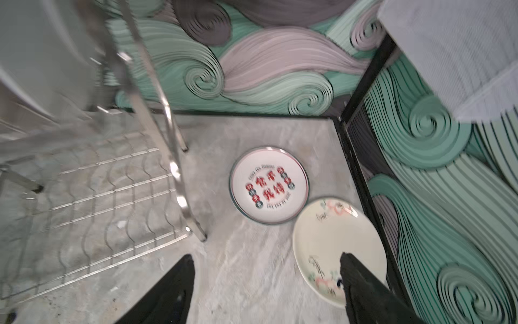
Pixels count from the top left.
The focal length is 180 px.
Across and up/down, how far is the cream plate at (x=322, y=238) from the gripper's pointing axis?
Right 5.1 inches, down 9.5 inches.

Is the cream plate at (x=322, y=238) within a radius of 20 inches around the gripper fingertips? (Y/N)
Y.

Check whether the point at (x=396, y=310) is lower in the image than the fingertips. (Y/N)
Y.

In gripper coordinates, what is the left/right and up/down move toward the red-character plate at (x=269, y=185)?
Right 0.5 inches, down 6.9 inches.

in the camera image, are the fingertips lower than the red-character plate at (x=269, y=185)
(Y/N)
Y.

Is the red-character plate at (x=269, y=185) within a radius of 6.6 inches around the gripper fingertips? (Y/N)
N.

